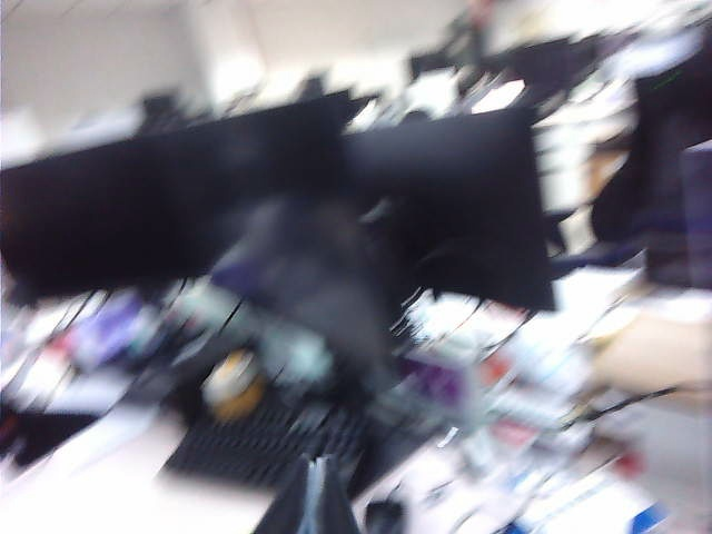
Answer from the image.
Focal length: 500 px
Prompt: So is the point at (156,58) further from the camera than 190 cm, would you say?
Response: Yes.

Prompt: Find the distance between the monitors @ (278,200) and the camera.
Response: Its depth is about 67 cm.

Prompt: Distance between the monitors @ (278,200) and the point at (92,71) please
Response: My estimate is 416 cm.

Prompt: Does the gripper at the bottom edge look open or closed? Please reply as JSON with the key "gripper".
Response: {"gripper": "closed"}

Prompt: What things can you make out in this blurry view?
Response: I can make out dark monitors, a keyboard, a yellow and white object, cables, a pale desk and a lot of blurry clutter.

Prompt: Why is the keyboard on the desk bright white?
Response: The keyboard is actually black, not white.

